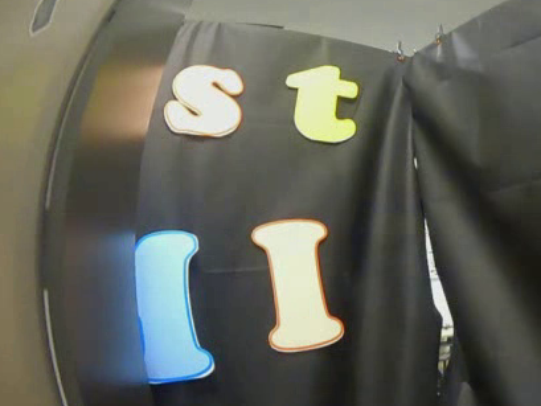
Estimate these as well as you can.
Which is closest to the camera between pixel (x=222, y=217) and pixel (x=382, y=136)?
Pixel (x=222, y=217).
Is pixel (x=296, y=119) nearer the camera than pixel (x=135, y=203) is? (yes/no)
No.
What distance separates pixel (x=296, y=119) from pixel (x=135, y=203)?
0.53 m.
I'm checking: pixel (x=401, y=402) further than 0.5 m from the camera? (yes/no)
Yes.
